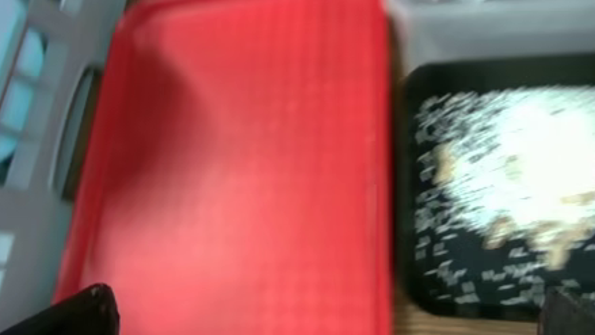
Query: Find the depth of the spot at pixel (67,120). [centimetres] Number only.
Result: 44.7
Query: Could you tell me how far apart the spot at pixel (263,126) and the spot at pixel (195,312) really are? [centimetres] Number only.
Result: 16.9
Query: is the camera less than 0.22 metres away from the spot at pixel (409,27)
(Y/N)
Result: N.
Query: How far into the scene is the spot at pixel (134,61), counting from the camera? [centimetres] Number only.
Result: 48.1
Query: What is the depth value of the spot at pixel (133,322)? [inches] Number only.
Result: 15.5
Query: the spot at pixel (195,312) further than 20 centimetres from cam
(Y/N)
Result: Y.
